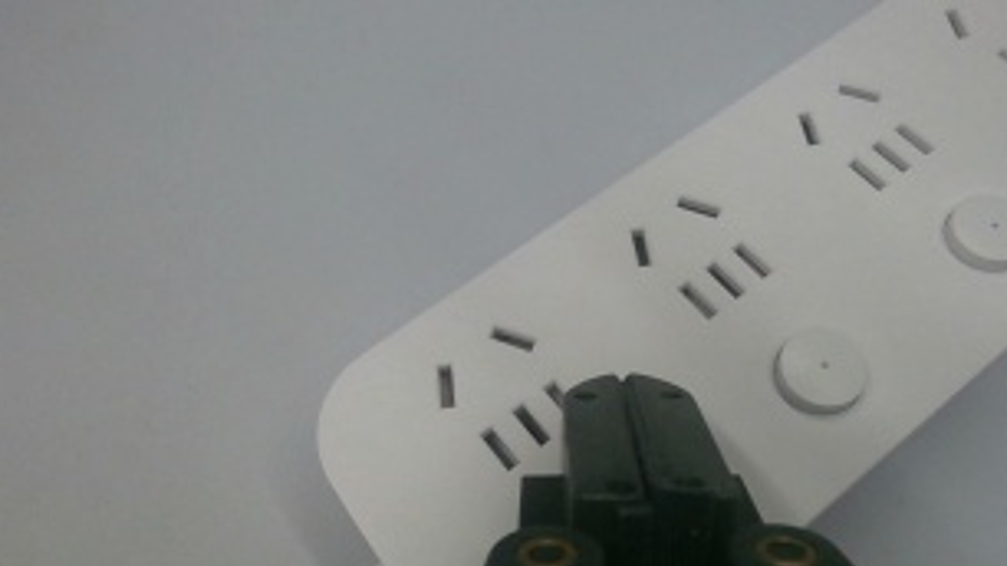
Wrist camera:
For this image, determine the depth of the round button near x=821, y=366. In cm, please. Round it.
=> From the lens, the round button near x=821, y=366 is about 11 cm away.
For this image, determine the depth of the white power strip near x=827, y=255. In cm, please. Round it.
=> From the lens, the white power strip near x=827, y=255 is about 12 cm away.
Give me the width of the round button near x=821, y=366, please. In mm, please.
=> Side to side, the width of the round button near x=821, y=366 is about 15 mm.
